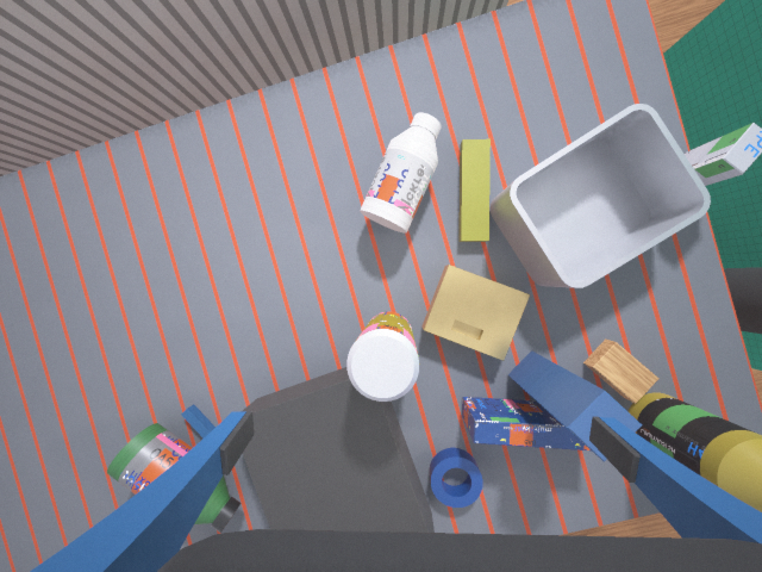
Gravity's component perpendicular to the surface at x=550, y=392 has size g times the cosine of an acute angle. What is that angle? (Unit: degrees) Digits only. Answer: 90
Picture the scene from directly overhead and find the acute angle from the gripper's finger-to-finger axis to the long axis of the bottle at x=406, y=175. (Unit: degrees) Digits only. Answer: 66
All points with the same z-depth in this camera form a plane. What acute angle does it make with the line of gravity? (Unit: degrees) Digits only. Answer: 86
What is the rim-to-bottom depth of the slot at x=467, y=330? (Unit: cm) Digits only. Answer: 0.8
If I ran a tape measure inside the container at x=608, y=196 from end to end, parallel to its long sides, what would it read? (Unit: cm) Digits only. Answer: 13.4
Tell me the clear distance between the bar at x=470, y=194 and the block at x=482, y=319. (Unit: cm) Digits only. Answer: 3.0
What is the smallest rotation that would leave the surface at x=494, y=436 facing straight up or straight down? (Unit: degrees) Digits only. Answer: 0
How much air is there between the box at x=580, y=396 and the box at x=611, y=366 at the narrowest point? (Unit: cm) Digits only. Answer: 3.1
